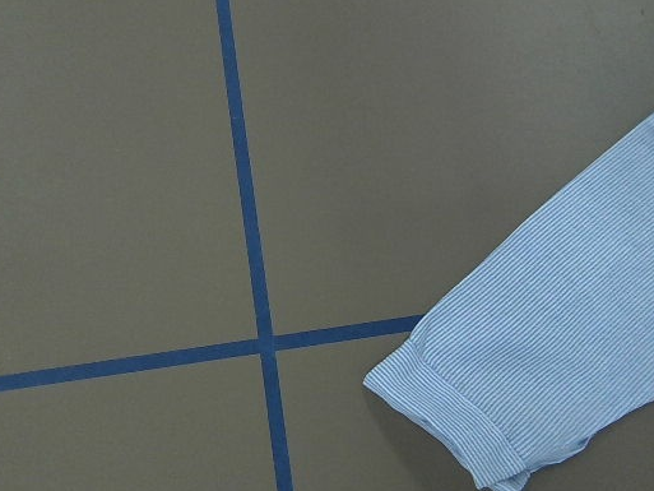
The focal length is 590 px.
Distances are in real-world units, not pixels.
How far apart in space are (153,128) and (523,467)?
1.093ft

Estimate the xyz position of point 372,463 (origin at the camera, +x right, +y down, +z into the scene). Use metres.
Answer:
(0.029, 0.139, 0.379)

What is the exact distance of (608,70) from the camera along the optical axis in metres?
0.449

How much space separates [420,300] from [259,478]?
155mm

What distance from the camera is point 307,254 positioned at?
40.7 centimetres

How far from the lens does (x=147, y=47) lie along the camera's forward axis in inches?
17.20

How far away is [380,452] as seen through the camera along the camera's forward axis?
0.381 meters

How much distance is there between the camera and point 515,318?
1.308 ft

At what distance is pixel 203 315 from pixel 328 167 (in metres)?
0.135

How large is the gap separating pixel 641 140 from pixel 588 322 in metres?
0.141

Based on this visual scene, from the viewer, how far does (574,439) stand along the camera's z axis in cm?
37.9

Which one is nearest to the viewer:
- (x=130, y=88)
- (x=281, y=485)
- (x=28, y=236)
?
(x=281, y=485)

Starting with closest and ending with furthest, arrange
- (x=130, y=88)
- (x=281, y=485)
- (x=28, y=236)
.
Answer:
1. (x=281, y=485)
2. (x=28, y=236)
3. (x=130, y=88)

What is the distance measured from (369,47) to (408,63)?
0.032 m

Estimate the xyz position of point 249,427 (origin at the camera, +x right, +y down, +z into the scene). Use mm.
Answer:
(-50, 117, 379)

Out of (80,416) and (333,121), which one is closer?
(80,416)

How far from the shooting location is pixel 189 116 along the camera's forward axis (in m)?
0.426

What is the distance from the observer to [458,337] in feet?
1.295

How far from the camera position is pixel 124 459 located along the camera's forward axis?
371 millimetres

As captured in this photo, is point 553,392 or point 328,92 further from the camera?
point 328,92

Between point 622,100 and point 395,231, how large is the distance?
0.199 m

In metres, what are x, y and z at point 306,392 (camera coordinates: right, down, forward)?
(-0.013, 0.095, 0.386)

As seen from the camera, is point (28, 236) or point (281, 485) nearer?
point (281, 485)
